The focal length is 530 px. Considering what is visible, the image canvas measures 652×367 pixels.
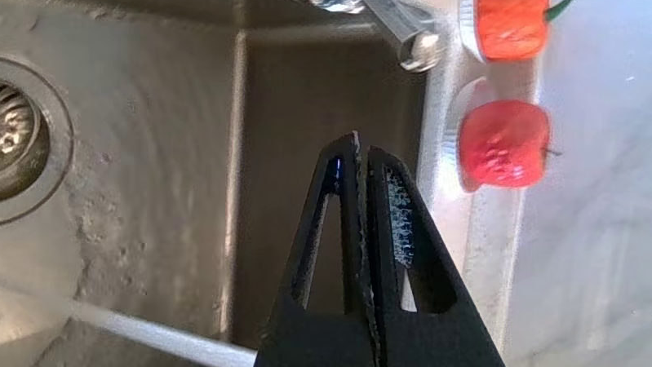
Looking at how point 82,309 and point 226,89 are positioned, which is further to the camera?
point 226,89

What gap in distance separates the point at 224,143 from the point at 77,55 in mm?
171

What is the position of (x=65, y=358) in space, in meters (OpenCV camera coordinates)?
(-0.210, 0.141, 0.421)

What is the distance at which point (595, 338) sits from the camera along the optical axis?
50.8 centimetres

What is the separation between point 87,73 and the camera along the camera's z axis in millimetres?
425

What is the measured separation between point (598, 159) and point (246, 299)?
369 mm

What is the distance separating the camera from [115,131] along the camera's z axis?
0.451 m

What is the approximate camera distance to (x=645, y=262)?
48.4 cm

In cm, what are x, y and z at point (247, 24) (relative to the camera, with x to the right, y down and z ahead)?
(-7.7, -15.5, 51.7)

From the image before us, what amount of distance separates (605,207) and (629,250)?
0.140 feet

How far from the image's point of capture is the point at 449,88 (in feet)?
1.506

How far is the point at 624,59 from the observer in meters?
0.480

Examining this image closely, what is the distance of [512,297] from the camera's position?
543 mm

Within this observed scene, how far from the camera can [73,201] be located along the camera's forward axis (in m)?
0.426

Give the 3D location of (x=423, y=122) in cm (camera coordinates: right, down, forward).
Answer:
(8.2, -5.1, 46.1)

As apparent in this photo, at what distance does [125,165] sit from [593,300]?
44.5 centimetres

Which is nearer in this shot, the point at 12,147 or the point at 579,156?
the point at 12,147

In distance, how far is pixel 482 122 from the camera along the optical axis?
0.470 meters

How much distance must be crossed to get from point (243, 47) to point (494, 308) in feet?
1.210

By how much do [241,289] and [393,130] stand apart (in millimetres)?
235

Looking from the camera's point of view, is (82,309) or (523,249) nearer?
(82,309)
